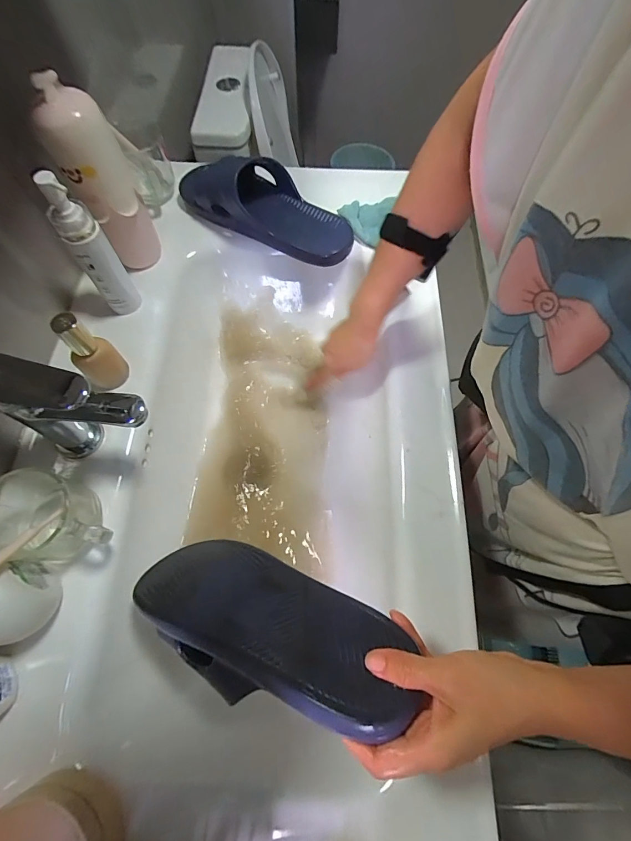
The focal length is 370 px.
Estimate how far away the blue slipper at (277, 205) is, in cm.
55.5
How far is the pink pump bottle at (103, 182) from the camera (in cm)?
45.6
